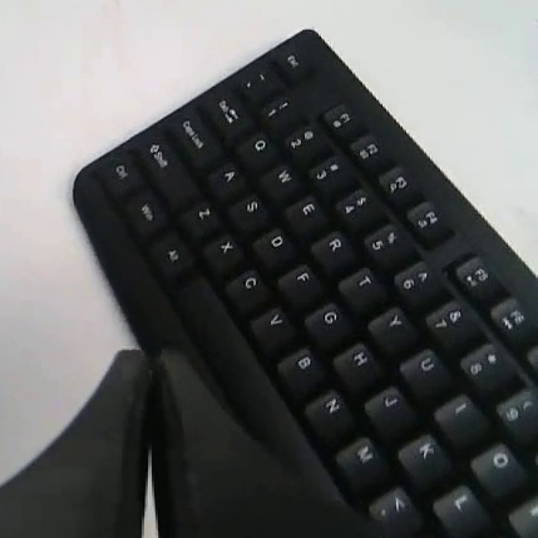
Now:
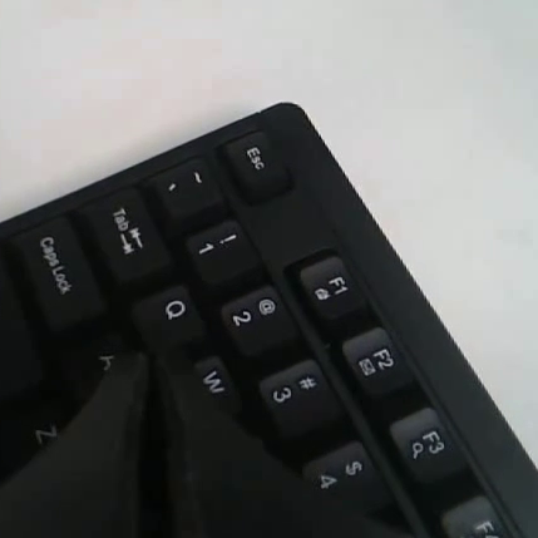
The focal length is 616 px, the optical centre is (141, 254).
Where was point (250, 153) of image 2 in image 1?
[289, 59]
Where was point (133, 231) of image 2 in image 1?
[231, 111]
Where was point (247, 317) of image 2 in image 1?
[299, 143]
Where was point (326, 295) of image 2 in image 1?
[339, 124]
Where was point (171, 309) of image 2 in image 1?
[258, 145]
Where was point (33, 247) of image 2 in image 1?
[179, 127]
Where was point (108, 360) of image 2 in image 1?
[229, 176]
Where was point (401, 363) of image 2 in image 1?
[382, 150]
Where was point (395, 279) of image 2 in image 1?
[376, 110]
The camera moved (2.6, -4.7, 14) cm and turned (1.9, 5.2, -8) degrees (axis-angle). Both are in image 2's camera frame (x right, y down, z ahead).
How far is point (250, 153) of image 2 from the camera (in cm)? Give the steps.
Same point in image 1: (289, 59)
Lens distortion: small
With the camera's turn undone = (289, 59) rotated by (-1.9, -5.2, 8) degrees = (253, 103)
Parallax in y = 103 - 153 = -50 px
Pixels from centre = 103 - 254 = -151 px
Depth = (focal length * move down - pixels from centre * move ahead) / parallax = (616 * (-4.7) - (-151) * 14) / (-50) = (-2895.2 - (-2114)) / (-50) = -781.2 / (-50) = 15.6 cm
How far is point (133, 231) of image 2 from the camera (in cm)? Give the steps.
Same point in image 1: (231, 111)
Lens distortion: small
With the camera's turn undone = (231, 111) rotated by (-1.9, -5.2, 8) degrees = (191, 143)
Parallax in y = 143 - 231 = -88 px
Pixels from centre = 143 - 254 = -111 px
Depth = (focal length * move down - pixels from centre * move ahead) / parallax = (616 * (-4.7) - (-111) * 14) / (-88) = (-2895.2 - (-1554)) / (-88) = -1341.2 / (-88) = 15.2 cm
